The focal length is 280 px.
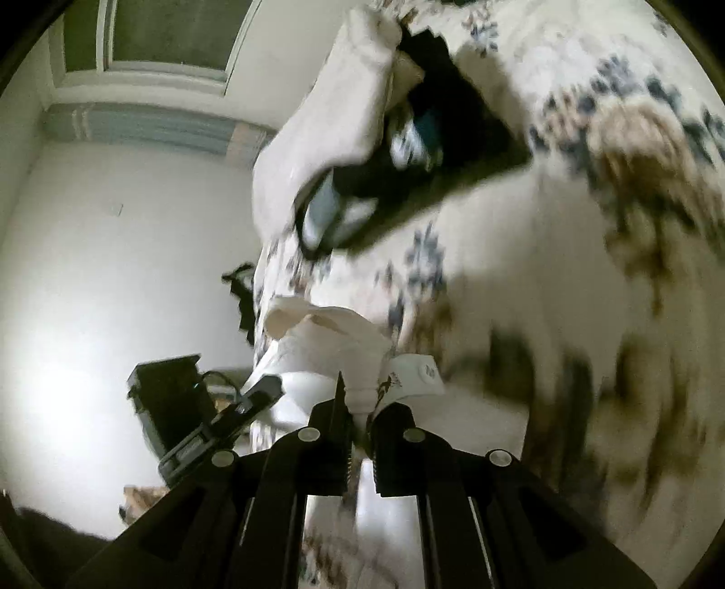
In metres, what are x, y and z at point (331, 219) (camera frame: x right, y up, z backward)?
(-0.031, 0.095, -0.291)

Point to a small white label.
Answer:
(422, 374)

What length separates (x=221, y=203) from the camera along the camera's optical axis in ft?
6.205

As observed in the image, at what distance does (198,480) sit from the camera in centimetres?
5.2

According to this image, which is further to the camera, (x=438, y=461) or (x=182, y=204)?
(x=182, y=204)

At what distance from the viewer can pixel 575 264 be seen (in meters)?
0.154

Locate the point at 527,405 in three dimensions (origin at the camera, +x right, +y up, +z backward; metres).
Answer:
(0.128, -0.075, -0.175)

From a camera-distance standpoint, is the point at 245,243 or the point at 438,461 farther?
the point at 245,243

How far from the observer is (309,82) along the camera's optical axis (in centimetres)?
117.7

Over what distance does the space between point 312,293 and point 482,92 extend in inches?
18.51

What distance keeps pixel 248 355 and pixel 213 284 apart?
593 mm

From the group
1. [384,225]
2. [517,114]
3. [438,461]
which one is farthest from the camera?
[384,225]

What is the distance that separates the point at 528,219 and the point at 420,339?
0.163m

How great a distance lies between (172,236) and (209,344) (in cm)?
85.3

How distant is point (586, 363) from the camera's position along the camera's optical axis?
14.0 centimetres

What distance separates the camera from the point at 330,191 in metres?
0.257

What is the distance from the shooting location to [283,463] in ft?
0.210

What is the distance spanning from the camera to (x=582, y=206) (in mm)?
146
